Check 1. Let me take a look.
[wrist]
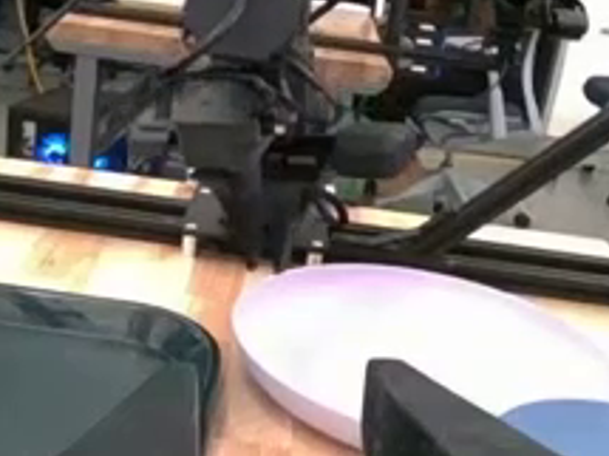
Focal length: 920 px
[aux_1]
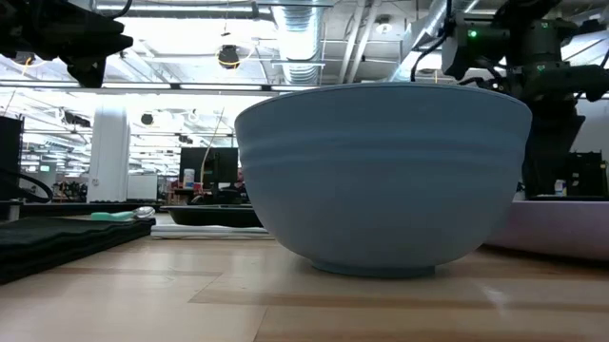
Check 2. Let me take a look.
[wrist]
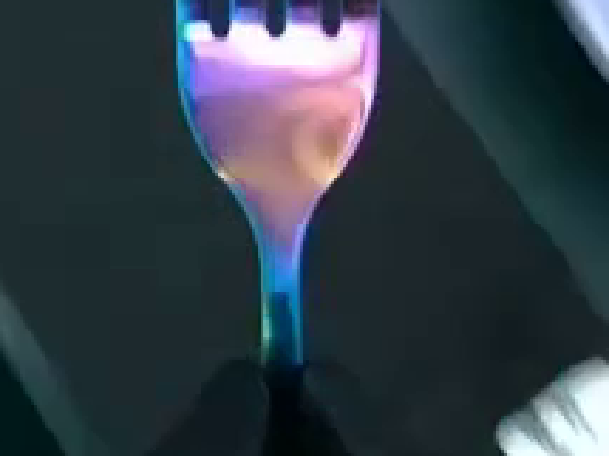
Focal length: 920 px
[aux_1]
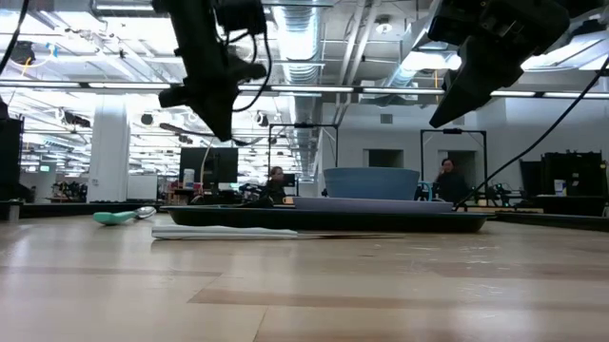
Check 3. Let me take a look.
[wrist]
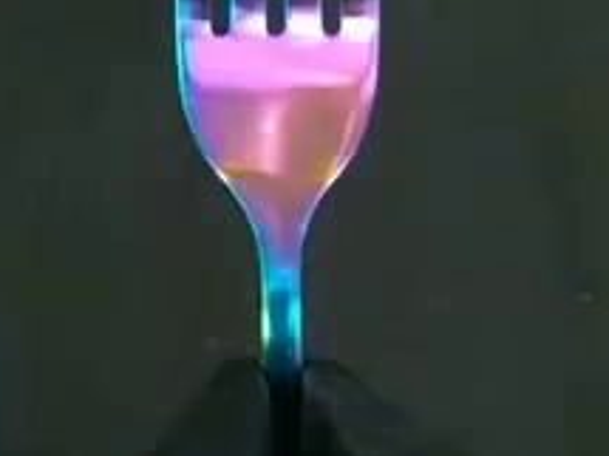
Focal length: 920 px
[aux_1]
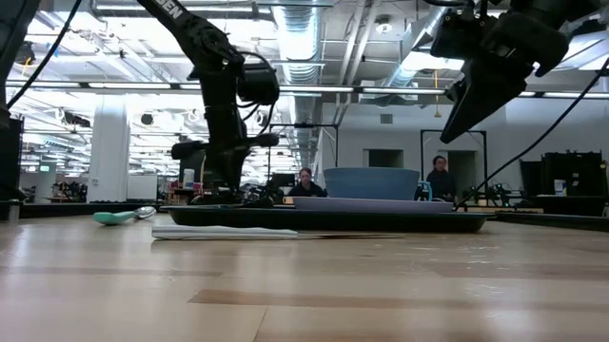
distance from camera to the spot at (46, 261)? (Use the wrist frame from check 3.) Maybe 15.2 cm.
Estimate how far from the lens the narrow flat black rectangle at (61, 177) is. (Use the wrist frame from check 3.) Roughly 15.2 cm.
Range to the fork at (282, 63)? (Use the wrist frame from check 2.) 11.1 cm or so.
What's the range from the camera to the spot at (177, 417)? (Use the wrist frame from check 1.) Its depth is about 8.8 cm.
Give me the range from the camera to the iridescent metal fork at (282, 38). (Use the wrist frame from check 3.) It's about 10.9 cm away.
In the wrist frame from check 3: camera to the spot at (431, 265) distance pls It's 16.7 cm away.
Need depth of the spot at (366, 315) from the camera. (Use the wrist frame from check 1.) 70.0 cm.
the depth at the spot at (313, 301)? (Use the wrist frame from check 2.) About 23.9 cm.
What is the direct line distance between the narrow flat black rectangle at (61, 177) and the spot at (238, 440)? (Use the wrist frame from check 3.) ~8.4 cm
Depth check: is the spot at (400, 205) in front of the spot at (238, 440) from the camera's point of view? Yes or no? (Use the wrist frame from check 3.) No.
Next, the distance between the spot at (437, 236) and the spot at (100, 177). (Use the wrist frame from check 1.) 32.8 cm or so.
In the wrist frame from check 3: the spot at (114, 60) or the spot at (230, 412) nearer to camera Going with the spot at (230, 412).
